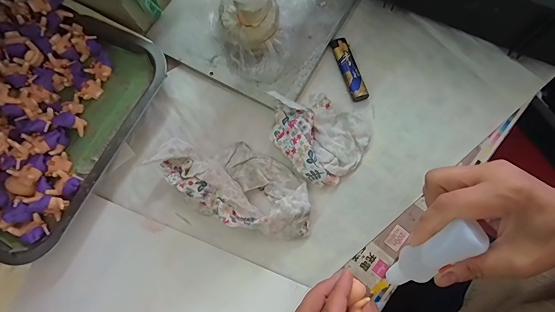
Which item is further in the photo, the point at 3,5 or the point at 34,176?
the point at 3,5

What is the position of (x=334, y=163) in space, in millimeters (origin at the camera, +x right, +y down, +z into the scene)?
(61, 8, 347)

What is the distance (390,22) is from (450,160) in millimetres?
182

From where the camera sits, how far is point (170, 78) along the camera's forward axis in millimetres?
406

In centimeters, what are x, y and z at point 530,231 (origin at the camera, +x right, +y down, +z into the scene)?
(17.3, 5.2, 21.5)

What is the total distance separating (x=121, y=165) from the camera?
1.237 ft

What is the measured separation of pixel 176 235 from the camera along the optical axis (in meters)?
0.352

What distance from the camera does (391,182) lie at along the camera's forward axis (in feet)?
1.121

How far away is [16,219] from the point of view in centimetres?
33.8

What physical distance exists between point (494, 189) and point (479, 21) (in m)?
0.225

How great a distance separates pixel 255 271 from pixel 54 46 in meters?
0.333

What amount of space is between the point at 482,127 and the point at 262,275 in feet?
0.933

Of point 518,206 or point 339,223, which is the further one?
point 339,223

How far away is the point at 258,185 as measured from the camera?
35.1 centimetres

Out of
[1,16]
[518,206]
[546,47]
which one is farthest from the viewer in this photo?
[1,16]

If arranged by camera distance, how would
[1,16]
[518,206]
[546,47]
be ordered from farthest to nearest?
1. [1,16]
2. [546,47]
3. [518,206]

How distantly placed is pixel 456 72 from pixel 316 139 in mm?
183

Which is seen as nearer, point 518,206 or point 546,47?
point 518,206

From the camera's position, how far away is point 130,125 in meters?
0.358

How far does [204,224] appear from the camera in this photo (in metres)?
0.352

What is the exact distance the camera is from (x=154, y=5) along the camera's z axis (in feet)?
1.315

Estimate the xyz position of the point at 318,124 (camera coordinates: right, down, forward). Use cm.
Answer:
(4.4, -3.4, 35.3)

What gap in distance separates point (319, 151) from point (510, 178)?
17.7 cm
